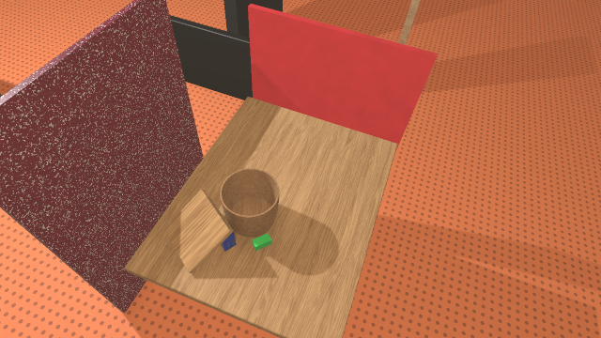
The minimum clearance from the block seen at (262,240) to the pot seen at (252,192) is 1cm.
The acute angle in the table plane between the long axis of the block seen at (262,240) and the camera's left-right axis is 28°.
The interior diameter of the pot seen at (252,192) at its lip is 14cm.
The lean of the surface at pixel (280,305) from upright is 90°.
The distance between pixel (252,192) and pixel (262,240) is 16cm.
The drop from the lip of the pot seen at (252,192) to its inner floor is 12cm.
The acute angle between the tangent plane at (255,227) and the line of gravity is 4°.
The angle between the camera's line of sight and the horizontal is 53°.
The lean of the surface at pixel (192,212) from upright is 55°.
